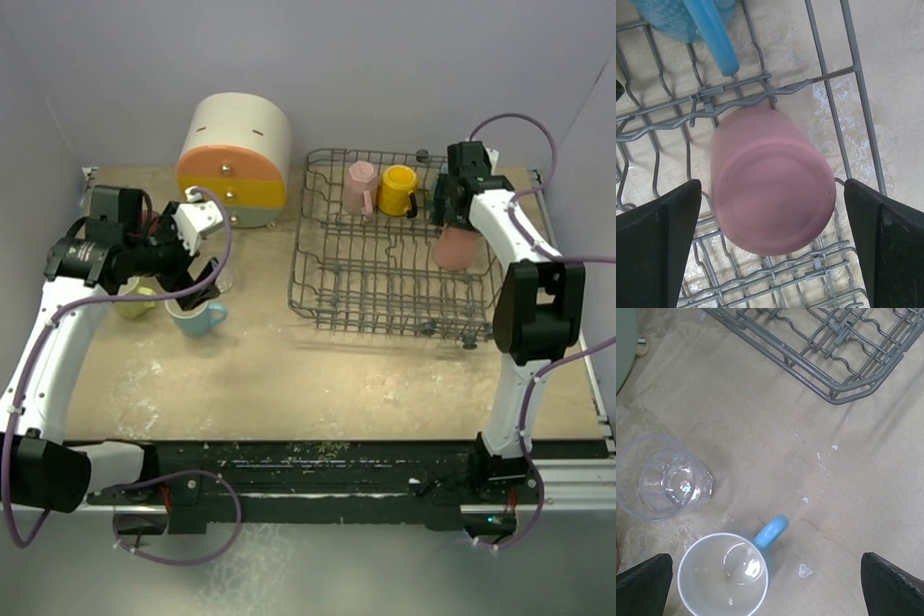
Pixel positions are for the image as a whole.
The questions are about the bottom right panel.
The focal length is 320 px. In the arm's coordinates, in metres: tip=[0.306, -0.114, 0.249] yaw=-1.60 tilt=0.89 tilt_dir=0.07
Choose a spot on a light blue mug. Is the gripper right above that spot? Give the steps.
Light blue mug: at (722, 579)
Going straight down, the gripper lands at: (796, 539)
Gap right in the image ≈ -0.089 m
Gap up in the image ≈ -0.049 m
Image right, in the arm's axes = (cos(yaw), sin(yaw)) = (cos(-1.60), sin(-1.60)) = (-0.029, -1.000)
Image up, in the arm's axes = (-sin(yaw), cos(yaw)) = (1.000, -0.029)
Move = gap right × image right + gap up × image up = -0.089 × (-0.029, -1.000) + (-0.049) × (1.000, -0.029) = (-0.046, 0.090) m
Goal = tip + move = (0.306, -0.114) + (-0.046, 0.090) = (0.260, -0.024) m
Distance to move = √((-0.046)² + 0.090²) = 0.101 m
Lined up (within 0.02 m)? 0.101 ≥ 0.02, so no
